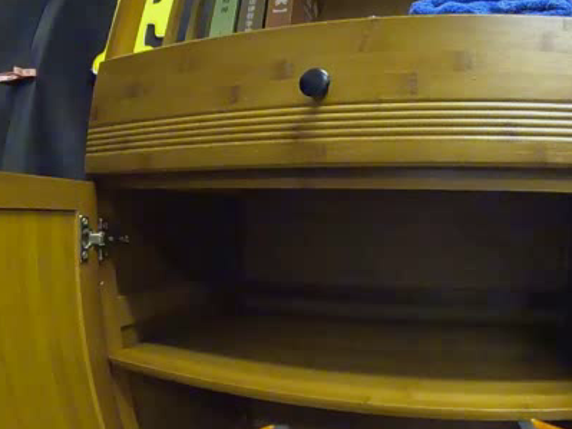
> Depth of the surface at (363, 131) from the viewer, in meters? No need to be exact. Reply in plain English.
Looking through the camera, the surface at (363, 131) is about 0.36 meters away.
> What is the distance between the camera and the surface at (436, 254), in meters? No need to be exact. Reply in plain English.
The distance from the camera to the surface at (436, 254) comes out to 0.75 meters.
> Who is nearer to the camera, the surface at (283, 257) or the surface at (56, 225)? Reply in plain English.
In the comparison between the surface at (283, 257) and the surface at (56, 225), the closer to the camera is the surface at (56, 225).
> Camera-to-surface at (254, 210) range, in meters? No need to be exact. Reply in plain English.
Seen from the camera, the surface at (254, 210) lies at a depth of 0.86 meters.
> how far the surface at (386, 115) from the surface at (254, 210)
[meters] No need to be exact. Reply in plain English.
Between the surface at (386, 115) and the surface at (254, 210), the distance is 0.53 meters.
